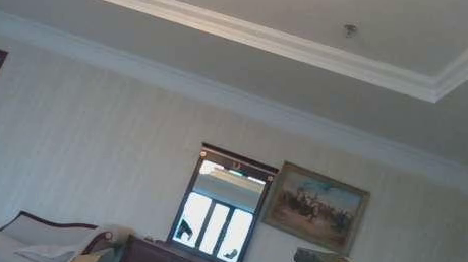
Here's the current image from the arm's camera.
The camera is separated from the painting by 3.57 meters.
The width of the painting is 0.83 meters.
